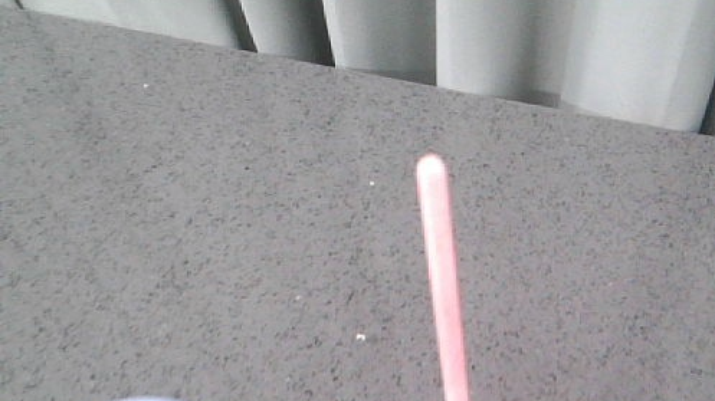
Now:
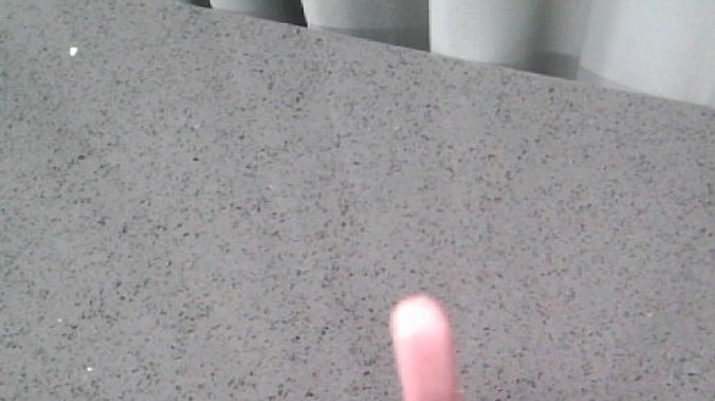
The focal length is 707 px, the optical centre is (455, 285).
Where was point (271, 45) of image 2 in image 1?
[307, 81]
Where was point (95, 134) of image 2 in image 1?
[165, 149]
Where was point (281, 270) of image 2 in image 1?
[316, 252]
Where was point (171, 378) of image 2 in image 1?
[229, 332]
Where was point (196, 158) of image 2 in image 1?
[247, 167]
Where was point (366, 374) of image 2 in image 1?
[384, 329]
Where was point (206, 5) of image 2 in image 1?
[253, 50]
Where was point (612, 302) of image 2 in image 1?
[580, 275]
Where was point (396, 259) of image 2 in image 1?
[408, 243]
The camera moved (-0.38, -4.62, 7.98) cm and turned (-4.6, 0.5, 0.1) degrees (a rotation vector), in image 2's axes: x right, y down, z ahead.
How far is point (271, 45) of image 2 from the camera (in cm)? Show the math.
Match in image 1: (307, 81)
Lens distortion: small
Without the rotation = (307, 81) rotated by (4.6, -0.5, -0.1) degrees = (296, 18)
Disparity in y = 18 - 45 = -27 px
Pixels from centre = 18 - 285 = -267 px
Depth = (focal length * move down - pixels from centre * move ahead) / disparity = (707 * (-4.62) - (-267) * 7.98) / (-27) = (-3266.34 - (-2130.66)) / (-27) = -1135.68 / (-27) = 42.1 cm
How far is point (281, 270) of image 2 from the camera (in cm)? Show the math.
Match in image 1: (316, 252)
Lens distortion: small
Without the rotation = (316, 252) rotated by (4.6, -0.5, -0.1) degrees = (308, 195)
Disparity in y = 195 - 270 = -75 px
Pixels from centre = 195 - 285 = -90 px
Depth = (focal length * move down - pixels from centre * move ahead) / disparity = (707 * (-4.62) - (-90) * 7.98) / (-75) = (-3266.34 - (-718.2)) / (-75) = -2548.14 / (-75) = 34.0 cm
